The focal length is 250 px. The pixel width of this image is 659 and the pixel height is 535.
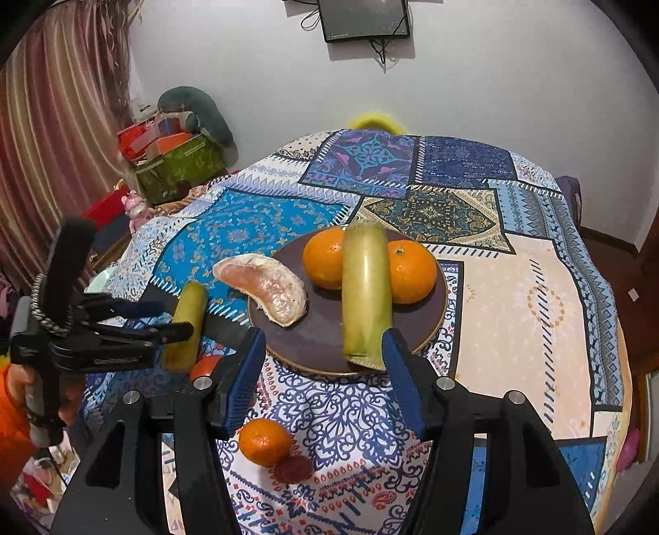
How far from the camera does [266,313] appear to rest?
0.785ft

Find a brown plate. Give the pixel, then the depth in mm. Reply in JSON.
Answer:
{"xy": [433, 329], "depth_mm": 190}

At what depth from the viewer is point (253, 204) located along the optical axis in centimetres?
42.4

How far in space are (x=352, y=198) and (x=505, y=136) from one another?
44.68 inches

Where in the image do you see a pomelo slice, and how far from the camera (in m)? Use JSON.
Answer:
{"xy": [268, 288], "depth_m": 0.247}

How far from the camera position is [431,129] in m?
1.044

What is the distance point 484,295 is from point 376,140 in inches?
17.37

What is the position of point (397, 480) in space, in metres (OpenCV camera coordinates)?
(0.054, 0.148, 0.130)

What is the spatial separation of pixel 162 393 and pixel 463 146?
26.31 inches

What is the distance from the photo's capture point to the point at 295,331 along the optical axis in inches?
9.01

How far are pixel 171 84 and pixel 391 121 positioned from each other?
1514 millimetres

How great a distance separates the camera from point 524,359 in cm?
16.8

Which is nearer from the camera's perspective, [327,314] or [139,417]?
[139,417]

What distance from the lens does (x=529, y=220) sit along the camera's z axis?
306mm

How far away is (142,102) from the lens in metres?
1.223

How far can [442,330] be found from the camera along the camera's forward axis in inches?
8.34

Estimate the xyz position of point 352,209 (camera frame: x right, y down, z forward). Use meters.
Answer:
(0.050, -0.104, 0.408)

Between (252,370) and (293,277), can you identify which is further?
(293,277)

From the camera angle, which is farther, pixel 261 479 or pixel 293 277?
pixel 293 277
